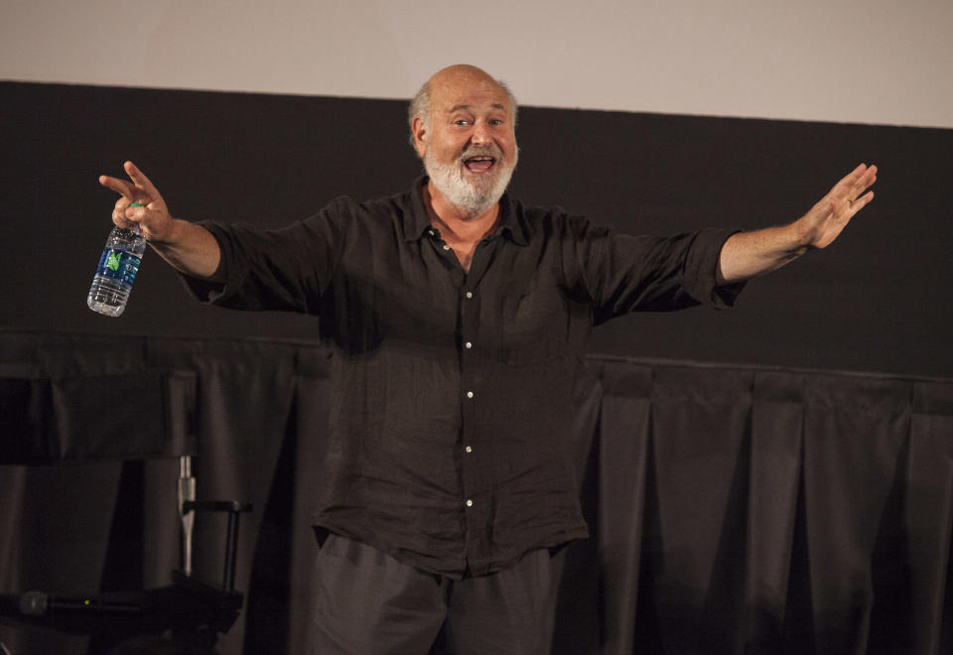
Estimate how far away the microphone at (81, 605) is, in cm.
653.6
